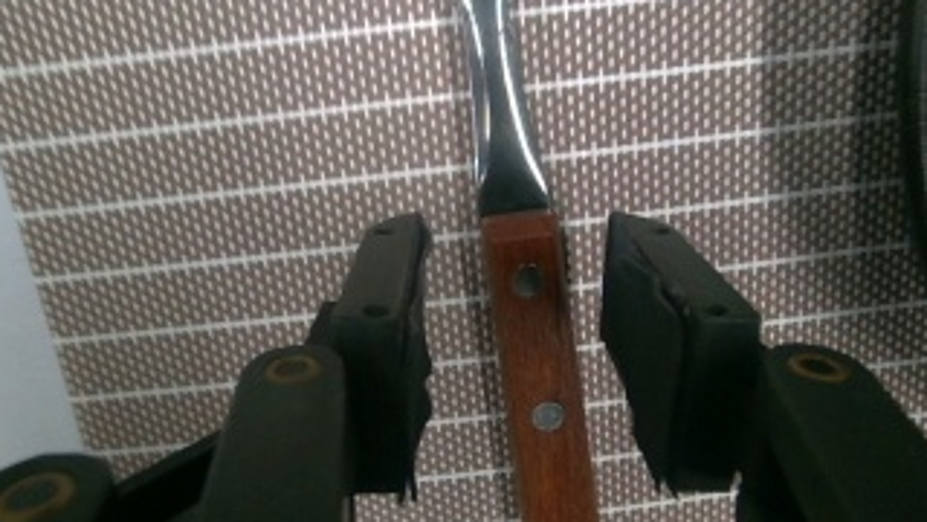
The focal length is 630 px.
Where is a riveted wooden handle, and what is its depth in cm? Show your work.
Position in the image: (522, 236)
Endpoints: (504, 399), (581, 389)
Size in the image = sqrt((581 - 504)^2 + (399 - 389)^2) = 78 px
Actual size: about 1.2 cm
Depth = focal length * actual size / size in the image = 630 * 1.2 / 78 = 9.7 cm
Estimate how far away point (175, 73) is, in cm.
11.0
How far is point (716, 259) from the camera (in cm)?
12.3
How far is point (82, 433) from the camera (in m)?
0.13
